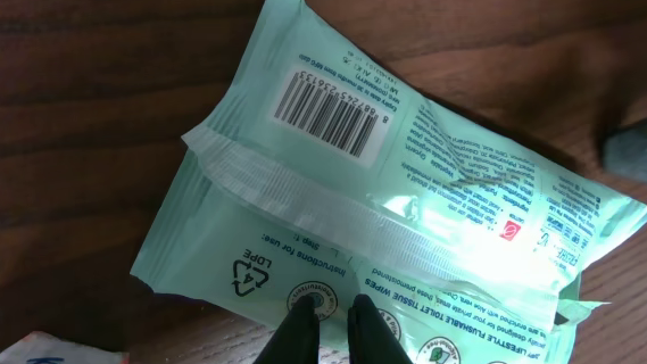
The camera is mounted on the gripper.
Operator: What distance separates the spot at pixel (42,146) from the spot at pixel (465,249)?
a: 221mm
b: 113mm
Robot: b
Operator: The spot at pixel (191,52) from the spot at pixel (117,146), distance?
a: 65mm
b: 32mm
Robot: b
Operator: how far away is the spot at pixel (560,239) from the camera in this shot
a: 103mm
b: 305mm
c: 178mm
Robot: a
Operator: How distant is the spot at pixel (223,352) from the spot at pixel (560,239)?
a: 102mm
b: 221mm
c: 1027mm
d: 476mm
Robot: a
